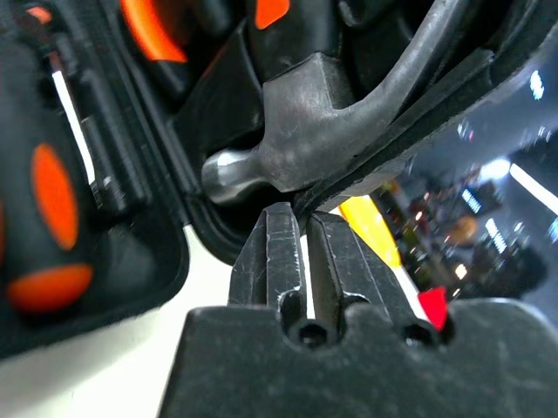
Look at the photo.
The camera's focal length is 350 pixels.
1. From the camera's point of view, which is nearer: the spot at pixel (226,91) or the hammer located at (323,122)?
I'd say the hammer located at (323,122).
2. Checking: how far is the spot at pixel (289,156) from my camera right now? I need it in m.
0.114m.
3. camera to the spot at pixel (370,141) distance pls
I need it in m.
It's 0.094m away.
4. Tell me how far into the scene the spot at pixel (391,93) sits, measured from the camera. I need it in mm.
Approximately 89mm.
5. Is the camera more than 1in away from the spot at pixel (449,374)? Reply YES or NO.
YES.
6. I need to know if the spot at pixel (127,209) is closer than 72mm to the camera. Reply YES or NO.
NO.
